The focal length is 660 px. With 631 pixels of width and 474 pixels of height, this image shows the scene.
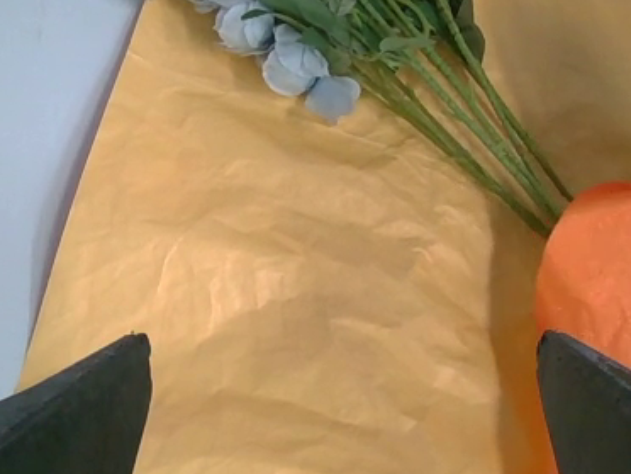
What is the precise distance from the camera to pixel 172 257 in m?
0.37

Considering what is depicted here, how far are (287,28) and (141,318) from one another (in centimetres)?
19.0

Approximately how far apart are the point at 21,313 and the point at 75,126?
0.11 meters

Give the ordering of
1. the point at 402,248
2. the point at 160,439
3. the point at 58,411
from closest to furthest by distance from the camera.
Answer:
the point at 58,411 < the point at 160,439 < the point at 402,248

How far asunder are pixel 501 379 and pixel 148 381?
0.974 ft

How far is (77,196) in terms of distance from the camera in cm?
36.1

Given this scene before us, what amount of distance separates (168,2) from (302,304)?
207 millimetres

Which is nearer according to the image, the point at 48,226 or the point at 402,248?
the point at 48,226

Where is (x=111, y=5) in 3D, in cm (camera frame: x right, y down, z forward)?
(-12.4, -14.0, 41.7)

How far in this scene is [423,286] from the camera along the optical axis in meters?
0.41

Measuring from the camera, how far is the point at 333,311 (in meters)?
0.39

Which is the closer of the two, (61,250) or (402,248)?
(61,250)

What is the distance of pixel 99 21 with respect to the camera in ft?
1.35

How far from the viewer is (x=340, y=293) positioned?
1.285 feet

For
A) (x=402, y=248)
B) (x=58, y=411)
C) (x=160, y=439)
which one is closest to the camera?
(x=58, y=411)

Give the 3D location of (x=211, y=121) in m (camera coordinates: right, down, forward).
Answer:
(-0.063, -0.069, 0.409)

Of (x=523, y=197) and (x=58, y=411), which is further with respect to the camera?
(x=523, y=197)

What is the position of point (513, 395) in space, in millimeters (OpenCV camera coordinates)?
(122, 97, 398)

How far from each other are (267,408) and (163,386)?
0.06m

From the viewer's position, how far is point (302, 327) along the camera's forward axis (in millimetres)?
379

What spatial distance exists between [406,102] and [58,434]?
0.37 metres

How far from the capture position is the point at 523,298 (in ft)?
1.40

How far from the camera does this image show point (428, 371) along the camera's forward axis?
386 mm
